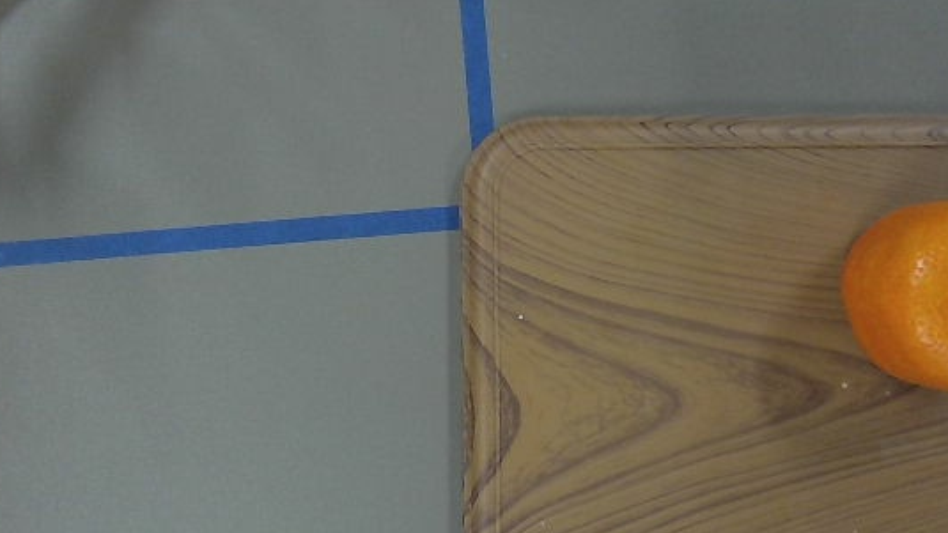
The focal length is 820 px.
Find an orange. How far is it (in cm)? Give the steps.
Location: (938, 293)
Endpoints: (931, 202), (931, 388)
Size in the image = 388 − 202 = 186 px
Physical size ≈ 6.8 cm
Depth = focal length × physical size / size in the image = 820 × 6.8 / 186 = 30.0 cm
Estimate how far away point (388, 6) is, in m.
0.347
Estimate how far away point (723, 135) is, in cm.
33.4
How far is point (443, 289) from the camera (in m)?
0.345
